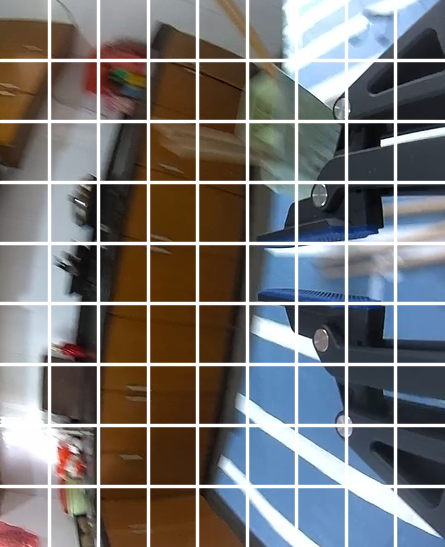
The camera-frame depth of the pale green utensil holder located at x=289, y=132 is 9.7in.
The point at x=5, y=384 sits 55.2in from the camera.
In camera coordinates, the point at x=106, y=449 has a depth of 47.1in.
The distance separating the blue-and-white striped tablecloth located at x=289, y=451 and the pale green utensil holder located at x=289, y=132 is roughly 15.2in.
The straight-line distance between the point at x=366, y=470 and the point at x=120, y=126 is 88.8in.
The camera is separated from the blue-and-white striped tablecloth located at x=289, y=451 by 12.8in.
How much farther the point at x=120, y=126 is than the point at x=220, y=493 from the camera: 55.2in.
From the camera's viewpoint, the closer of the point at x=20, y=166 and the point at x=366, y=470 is the point at x=366, y=470.
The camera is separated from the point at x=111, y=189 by 63.9in.
